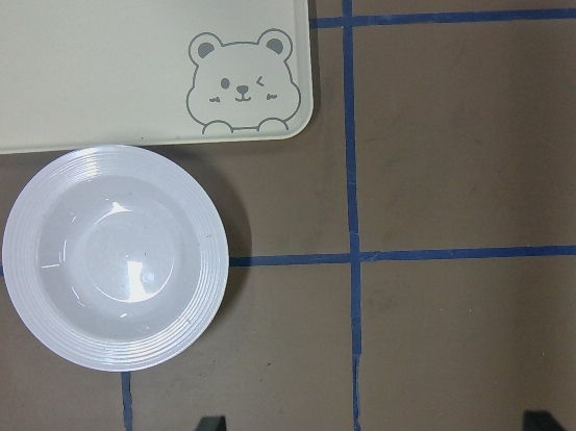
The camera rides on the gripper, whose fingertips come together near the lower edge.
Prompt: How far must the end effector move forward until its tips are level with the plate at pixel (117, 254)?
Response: about 34.3 cm

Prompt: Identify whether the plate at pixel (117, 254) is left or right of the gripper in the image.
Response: left

